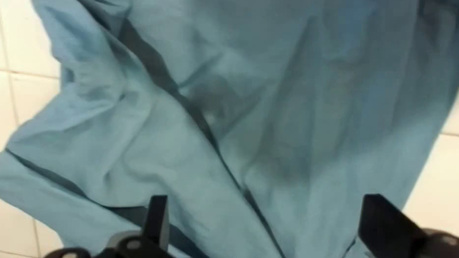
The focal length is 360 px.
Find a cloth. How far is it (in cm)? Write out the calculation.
Position in the image: (252, 101)
Endpoints: (12, 135), (436, 135)
Size in pixels = 436 − 12 = 424 px
Real size ≈ 33.6 cm
Depth = focal length × real size ÷ size in pixels = 360 × 33.6 ÷ 424 = 28.5 cm
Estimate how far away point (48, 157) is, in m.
0.289
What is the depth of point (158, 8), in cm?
27.0
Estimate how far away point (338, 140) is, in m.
0.289
